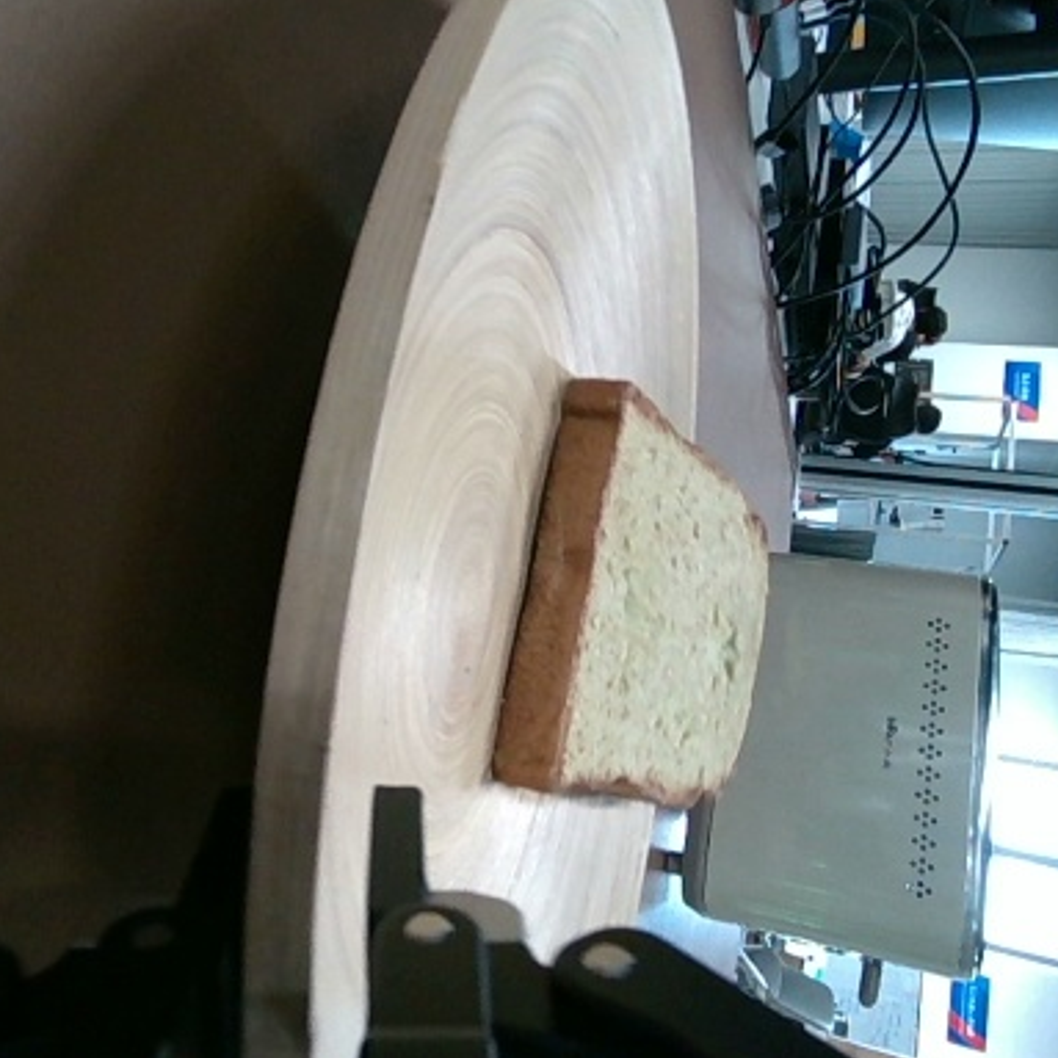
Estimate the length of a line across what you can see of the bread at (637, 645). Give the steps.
Real size ≈ 10.3 cm
Edge pixels: (609, 792), (678, 434)
Size in pixels = sqrt((678 - 609)^2 + (792 - 434)^2) = 365 px
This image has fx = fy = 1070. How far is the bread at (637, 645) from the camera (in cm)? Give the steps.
Depth = focal length * real size / size in pixels = 1070 * 10.3 / 365 = 30.2 cm
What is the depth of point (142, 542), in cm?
17.1
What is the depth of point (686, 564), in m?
0.32
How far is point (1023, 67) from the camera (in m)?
0.95
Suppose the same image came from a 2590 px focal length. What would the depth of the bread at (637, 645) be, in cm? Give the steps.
Depth = focal length * real size / size in pixels = 2590 * 10.3 / 365 = 73.1 cm
